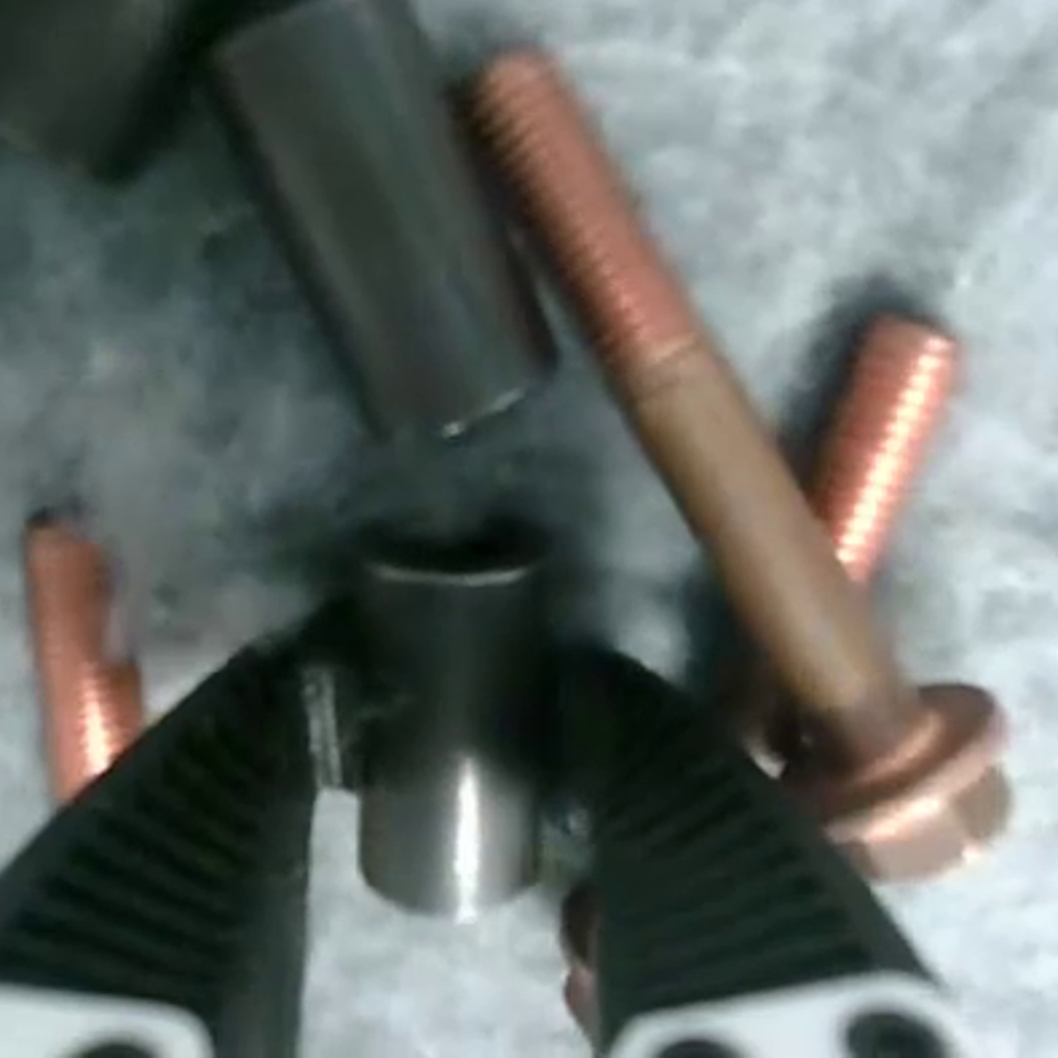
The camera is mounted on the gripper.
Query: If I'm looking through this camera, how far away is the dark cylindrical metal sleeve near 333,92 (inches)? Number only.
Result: 3.6
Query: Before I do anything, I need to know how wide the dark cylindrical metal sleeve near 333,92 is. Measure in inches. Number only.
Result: 0.6
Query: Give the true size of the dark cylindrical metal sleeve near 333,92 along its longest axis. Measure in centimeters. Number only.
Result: 3.4
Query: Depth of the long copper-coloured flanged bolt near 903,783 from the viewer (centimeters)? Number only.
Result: 9.7
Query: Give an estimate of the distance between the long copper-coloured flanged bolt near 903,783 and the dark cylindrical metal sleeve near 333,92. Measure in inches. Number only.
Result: 2.8
